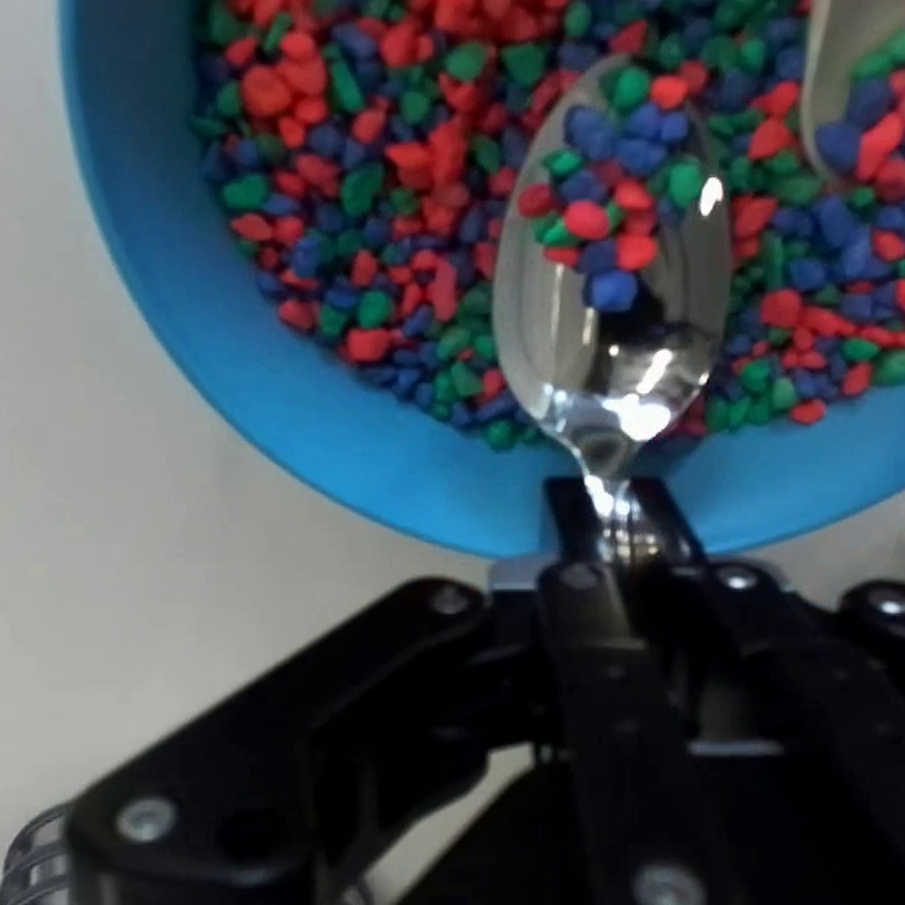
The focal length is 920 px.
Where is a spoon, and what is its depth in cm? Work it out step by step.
Position in the image: (608, 372)
Opposite edges: (493, 325), (719, 344)
Apparent span = √((719 − 493)² + (344 − 325)²) = 227 px
Real span ≈ 4.0 cm
Depth = focal length × real span ÷ apparent span = 920 × 4.0 ÷ 227 = 16.2 cm
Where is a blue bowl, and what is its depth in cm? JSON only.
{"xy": [771, 482], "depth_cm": 18.8}
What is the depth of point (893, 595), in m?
0.12
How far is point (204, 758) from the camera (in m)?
0.09
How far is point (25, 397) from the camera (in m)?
0.26
